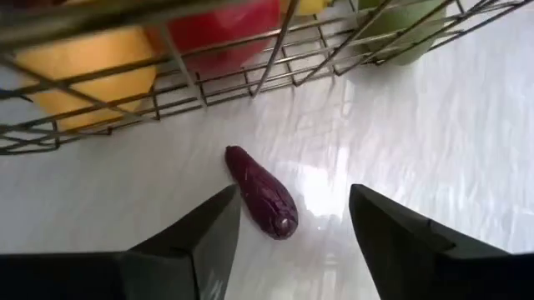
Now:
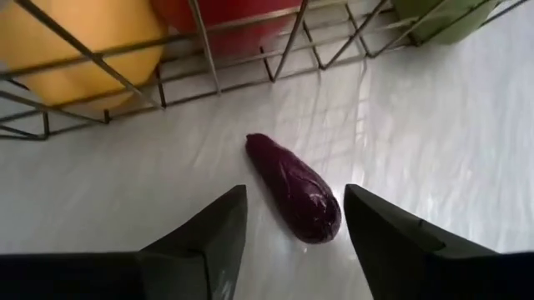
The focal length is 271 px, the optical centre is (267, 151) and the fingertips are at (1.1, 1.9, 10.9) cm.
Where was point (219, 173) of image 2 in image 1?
[204, 179]
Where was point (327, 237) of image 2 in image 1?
[286, 235]
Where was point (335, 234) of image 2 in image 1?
[293, 232]
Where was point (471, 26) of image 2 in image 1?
[422, 50]
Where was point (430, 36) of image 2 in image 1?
[389, 58]
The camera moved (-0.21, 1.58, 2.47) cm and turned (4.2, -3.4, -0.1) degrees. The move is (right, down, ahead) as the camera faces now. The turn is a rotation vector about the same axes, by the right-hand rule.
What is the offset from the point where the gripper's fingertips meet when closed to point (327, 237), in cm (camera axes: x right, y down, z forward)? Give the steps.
Match in image 1: (286, 235)
Lens distortion: too large to triangulate
Depth ≈ 12.0 cm
Right of the camera = (x - centre x) × depth / focal length = (327 - 267) × 12.0 / 271 = 2.7 cm
Down from the camera = (y - centre y) × depth / focal length = (237 - 151) × 12.0 / 271 = 3.8 cm
Offset = (right, down, depth) - fingertips = (2.7, 3.8, 12.0) - (1.1, 1.9, 10.9) = (1.6, 1.9, 1.1) cm
Would the fingertips close on that exact spot? no
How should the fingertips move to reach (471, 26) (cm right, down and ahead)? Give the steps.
Match in image 1: (422, 50)
Lens distortion: small
Without the rotation = (422, 50) rotated by (-4.2, 3.4, 0.1) degrees = (440, 69)
Shift in y = 69 - 26 = 43 px
Pixels from centre = 69 - 151 = -82 px
Depth = (focal length × move down - pixels from centre × move ahead) / shift = (271 × 1.58 - (-82) × 2.47) / 43 = (428.18 - (-202.54)) / 43 = 630.72 / 43 = 14.7 cm
Right of the camera ≈ 11.2 cm
Down from the camera ≈ -6.9 cm
Offset = (right, down, depth) - fingertips = (11.2, -6.9, 14.7) - (1.1, 1.9, 10.9) = (10.1, -8.8, 3.8) cm
Would the fingertips close on that exact spot? no
